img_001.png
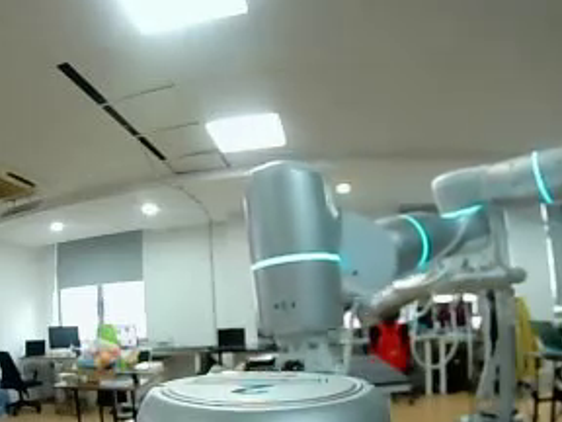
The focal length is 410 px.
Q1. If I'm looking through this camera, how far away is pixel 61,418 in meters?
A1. 3.85 metres

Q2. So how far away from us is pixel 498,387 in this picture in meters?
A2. 2.00 metres

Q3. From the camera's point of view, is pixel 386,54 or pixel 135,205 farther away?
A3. pixel 135,205

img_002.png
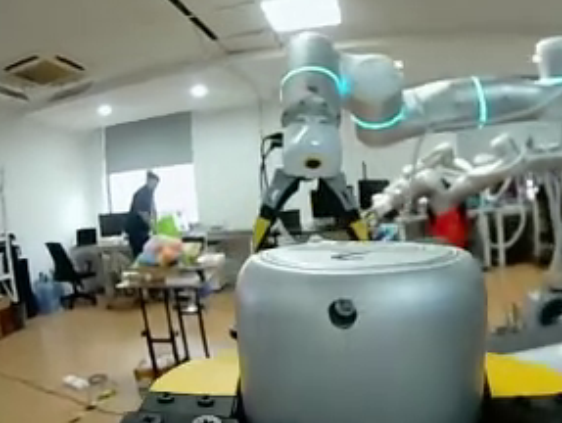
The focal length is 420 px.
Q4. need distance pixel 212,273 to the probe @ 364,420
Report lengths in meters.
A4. 2.40 metres

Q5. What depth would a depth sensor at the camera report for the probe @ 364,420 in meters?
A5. 0.07 metres

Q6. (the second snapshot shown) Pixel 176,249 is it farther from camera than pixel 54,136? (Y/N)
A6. N

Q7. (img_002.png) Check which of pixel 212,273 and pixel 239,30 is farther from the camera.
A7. pixel 239,30

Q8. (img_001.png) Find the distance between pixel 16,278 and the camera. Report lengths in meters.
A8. 4.83 metres

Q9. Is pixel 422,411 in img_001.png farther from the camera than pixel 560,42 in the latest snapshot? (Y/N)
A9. Y

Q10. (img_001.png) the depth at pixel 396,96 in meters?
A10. 3.08 metres

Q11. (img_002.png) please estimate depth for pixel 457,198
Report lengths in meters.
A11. 1.64 metres

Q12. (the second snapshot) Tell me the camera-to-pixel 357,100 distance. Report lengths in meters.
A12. 0.68 metres

